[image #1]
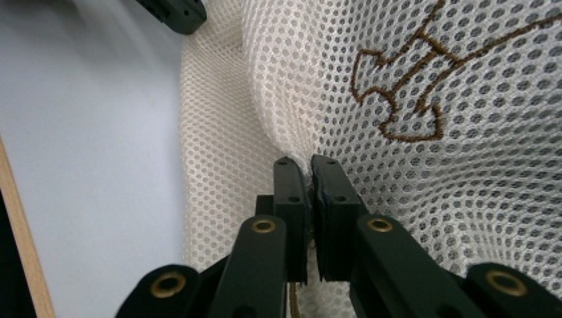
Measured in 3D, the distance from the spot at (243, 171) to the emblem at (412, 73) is 9.7 cm.
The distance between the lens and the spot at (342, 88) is 13.8 cm.
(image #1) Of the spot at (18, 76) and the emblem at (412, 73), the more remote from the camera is the spot at (18, 76).
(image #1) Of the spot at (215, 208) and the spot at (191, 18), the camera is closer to the spot at (215, 208).
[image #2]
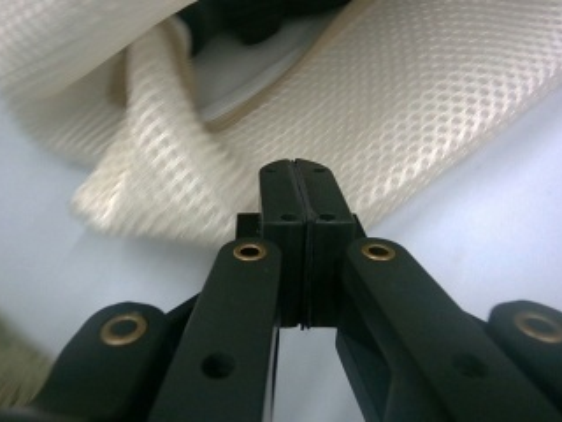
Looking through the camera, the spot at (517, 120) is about 14.6 cm away.
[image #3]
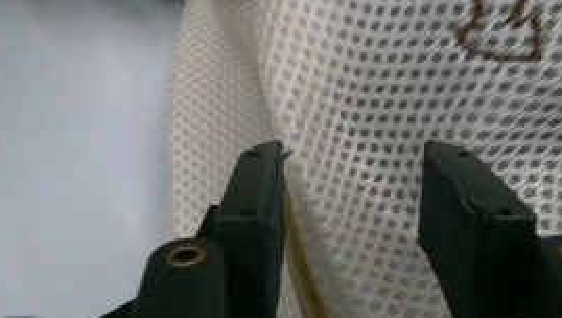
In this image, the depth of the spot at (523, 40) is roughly 13.5 cm.
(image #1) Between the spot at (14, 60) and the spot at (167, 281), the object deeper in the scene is the spot at (14, 60).
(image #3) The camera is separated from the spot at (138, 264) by 17.7 cm.
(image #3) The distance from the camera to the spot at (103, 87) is 21.2 cm.
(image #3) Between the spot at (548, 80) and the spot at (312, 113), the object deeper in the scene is the spot at (312, 113).
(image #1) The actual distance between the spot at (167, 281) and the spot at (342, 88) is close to 11.3 cm.
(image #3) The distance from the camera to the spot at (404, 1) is 15.0 cm.
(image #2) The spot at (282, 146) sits 13.6 cm from the camera.
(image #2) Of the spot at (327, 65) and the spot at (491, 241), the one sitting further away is the spot at (327, 65).
